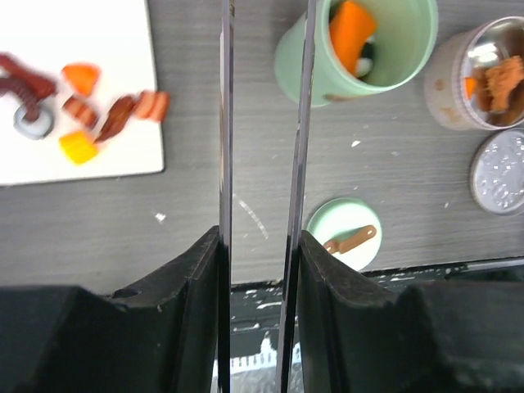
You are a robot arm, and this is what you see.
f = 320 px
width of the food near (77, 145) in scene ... 0.03 m
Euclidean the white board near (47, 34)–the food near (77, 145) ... 0.12 m
